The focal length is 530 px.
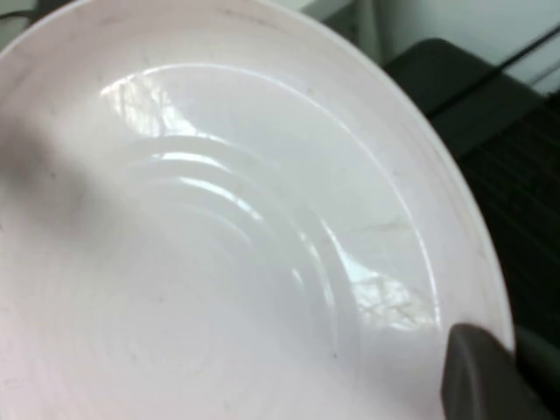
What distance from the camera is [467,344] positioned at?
104 millimetres

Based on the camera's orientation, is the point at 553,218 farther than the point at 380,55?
No

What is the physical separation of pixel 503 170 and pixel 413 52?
0.783 ft

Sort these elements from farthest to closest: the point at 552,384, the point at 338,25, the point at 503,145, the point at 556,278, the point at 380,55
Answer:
the point at 380,55, the point at 338,25, the point at 503,145, the point at 556,278, the point at 552,384

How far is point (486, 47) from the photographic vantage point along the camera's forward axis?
2.369ft

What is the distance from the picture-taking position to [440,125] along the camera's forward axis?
0.67m

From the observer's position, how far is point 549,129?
60.4cm

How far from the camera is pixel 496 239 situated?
55.5 cm

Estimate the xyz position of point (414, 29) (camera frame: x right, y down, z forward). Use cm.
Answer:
(21.0, -29.8, 82.7)

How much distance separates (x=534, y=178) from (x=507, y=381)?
555 millimetres

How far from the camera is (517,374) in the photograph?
9.0 cm

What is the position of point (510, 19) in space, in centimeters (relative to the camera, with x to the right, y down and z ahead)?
(28.3, -24.6, 65.3)

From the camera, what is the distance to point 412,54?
74.1 cm

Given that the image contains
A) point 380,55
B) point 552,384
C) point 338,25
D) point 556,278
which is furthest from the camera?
point 380,55

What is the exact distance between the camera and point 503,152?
1.991 ft

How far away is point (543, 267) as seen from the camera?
52.6 cm

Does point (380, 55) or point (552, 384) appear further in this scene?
point (380, 55)

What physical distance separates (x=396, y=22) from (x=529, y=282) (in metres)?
0.50

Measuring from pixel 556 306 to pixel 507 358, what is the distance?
464mm

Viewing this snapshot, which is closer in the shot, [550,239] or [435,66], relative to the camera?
[550,239]

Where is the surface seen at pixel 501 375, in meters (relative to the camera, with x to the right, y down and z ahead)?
(0.037, 0.026, 0.090)

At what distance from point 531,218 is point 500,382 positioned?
0.53 metres

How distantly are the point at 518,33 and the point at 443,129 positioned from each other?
149mm
